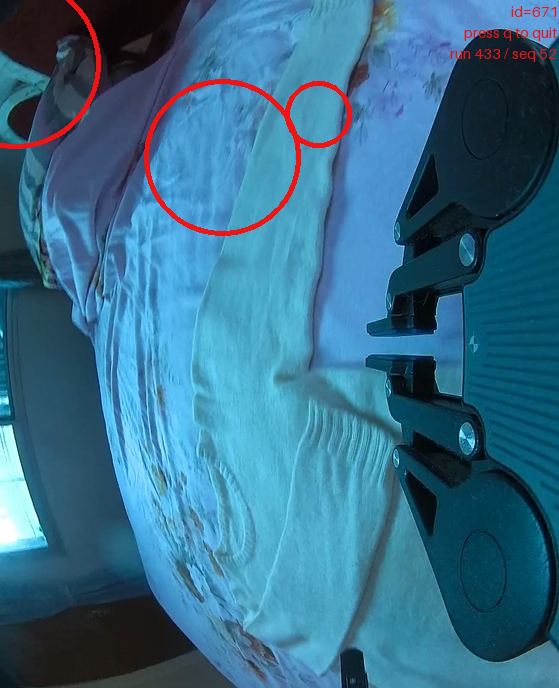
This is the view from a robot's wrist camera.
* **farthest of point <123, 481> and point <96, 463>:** Point <96, 463>.
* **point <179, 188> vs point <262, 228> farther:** Point <179, 188>.
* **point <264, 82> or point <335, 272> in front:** Point <335, 272>.
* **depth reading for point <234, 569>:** 34 centimetres.
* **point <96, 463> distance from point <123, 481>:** 82 centimetres.
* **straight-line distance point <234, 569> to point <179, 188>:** 52 centimetres.
